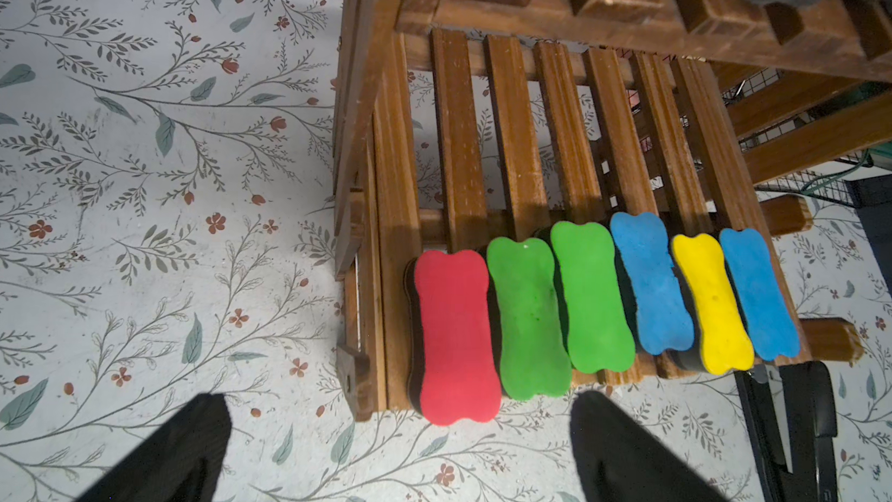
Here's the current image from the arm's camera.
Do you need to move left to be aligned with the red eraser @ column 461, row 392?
No
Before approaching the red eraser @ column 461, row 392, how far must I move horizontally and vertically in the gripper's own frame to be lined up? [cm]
right: 2.8; down: 4.7
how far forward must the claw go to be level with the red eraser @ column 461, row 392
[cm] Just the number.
4.1
